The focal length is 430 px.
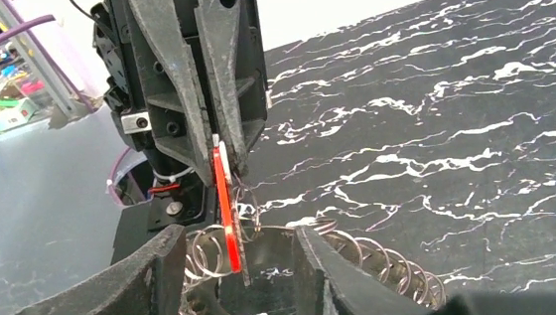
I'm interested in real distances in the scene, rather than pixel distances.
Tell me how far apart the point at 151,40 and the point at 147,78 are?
0.036 meters

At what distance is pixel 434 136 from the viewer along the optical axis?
1.526 ft

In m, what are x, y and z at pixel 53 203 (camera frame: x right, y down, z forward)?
(-0.318, 0.064, 0.590)

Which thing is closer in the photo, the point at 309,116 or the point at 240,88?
the point at 240,88

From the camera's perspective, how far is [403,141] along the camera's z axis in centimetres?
47.3

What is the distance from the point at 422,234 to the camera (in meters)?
0.374

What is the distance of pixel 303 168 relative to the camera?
1.602ft

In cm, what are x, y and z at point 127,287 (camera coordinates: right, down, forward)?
(-3.1, 2.7, 8.6)

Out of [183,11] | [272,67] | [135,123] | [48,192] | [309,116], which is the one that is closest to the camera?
[183,11]

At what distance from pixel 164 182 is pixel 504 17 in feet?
1.660

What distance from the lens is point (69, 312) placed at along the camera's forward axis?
7.0 cm

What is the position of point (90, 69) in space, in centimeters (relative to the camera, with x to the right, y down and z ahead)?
(-35.0, -16.5, 79.6)

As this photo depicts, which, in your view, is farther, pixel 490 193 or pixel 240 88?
pixel 490 193

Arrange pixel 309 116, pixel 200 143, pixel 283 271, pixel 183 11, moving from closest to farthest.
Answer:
1. pixel 200 143
2. pixel 183 11
3. pixel 283 271
4. pixel 309 116

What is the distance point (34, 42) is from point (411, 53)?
61.2cm

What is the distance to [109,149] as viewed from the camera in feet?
2.150

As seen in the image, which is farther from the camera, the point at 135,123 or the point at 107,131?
the point at 107,131

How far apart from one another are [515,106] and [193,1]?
1.302ft

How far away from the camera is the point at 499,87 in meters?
0.495

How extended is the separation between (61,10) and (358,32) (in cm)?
49.5

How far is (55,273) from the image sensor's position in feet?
1.552

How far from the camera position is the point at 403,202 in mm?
407

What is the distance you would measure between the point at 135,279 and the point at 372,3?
72.0 centimetres
